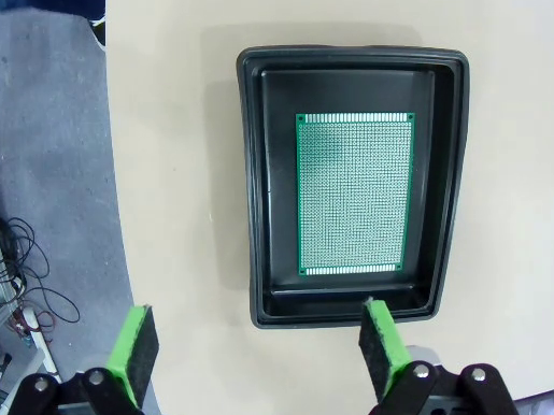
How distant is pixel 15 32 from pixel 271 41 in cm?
120.0

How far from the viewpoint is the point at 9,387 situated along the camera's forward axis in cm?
151.8

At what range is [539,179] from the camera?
259mm

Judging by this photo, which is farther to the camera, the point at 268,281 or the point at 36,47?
the point at 36,47

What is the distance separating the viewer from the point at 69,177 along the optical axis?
1.163m

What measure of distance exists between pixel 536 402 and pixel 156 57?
817mm

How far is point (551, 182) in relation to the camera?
260 mm

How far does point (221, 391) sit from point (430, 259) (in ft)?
0.753

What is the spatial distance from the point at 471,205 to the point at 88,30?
1.129m

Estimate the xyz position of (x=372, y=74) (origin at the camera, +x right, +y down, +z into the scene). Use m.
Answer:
(0.061, -0.083, 0.230)

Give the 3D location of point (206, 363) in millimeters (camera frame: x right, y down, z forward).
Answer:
(-63, 142, 327)

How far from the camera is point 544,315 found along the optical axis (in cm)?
31.3

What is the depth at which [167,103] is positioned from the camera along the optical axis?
9.42 inches

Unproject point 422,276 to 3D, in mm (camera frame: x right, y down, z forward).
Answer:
(110, 53, 276)

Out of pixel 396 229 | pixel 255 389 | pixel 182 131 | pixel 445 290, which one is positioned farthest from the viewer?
pixel 255 389

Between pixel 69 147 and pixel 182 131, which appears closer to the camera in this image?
pixel 182 131

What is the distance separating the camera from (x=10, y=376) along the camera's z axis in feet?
5.068

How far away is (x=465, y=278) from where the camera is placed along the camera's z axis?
11.52 inches

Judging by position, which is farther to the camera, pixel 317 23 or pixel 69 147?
pixel 69 147

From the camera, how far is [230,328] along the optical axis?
31.0 centimetres

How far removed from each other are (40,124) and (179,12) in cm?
113.3

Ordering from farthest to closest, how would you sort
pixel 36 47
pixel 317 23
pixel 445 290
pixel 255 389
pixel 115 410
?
pixel 36 47 > pixel 255 389 > pixel 445 290 > pixel 317 23 > pixel 115 410

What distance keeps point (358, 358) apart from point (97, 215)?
44.50 inches
